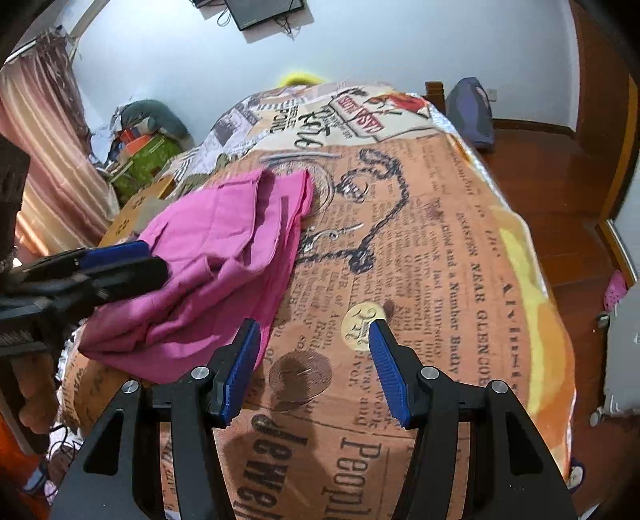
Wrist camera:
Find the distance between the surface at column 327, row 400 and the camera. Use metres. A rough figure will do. 0.13 m
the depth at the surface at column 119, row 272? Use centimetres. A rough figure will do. 9 cm
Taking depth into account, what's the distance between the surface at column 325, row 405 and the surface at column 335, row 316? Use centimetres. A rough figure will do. 7 cm
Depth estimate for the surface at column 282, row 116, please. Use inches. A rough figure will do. 24 in
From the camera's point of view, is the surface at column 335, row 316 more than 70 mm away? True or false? true
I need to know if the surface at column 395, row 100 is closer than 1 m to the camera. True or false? true
